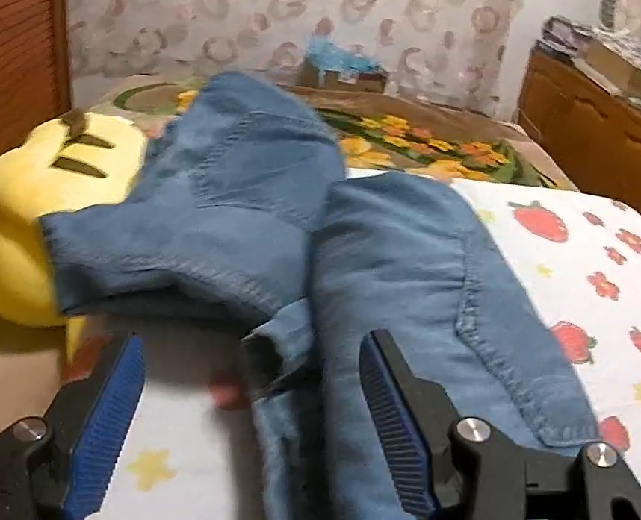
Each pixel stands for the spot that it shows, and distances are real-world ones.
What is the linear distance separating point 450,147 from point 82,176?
3.434ft

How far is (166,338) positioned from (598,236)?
0.495 metres

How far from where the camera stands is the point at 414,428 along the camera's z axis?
3.25 inches

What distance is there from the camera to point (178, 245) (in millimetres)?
247

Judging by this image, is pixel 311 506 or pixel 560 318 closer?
pixel 311 506

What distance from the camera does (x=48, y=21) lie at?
2.834 ft

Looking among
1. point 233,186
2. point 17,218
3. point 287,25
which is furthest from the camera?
point 287,25

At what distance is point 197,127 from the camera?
372 millimetres

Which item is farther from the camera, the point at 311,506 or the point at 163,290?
the point at 163,290

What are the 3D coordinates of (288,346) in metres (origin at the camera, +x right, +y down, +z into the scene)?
(-0.016, 0.044, 0.233)

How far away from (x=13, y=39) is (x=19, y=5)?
8.0 centimetres

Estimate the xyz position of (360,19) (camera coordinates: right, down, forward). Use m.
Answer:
(0.211, -1.080, 1.897)

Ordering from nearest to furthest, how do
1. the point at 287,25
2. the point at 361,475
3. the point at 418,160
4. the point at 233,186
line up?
the point at 361,475, the point at 233,186, the point at 418,160, the point at 287,25

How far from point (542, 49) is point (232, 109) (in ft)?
7.325

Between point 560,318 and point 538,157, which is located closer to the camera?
point 560,318

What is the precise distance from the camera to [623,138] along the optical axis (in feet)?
5.066

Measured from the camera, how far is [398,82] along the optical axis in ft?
6.852

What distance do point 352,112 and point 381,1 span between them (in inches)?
36.18

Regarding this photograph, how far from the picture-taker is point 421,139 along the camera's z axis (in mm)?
1291

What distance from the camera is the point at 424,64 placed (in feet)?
6.715

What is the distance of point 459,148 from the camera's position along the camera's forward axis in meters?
1.300

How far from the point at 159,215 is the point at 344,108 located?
45.81 inches

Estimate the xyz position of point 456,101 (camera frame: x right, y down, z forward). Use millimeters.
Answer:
(701, -779, 2161)
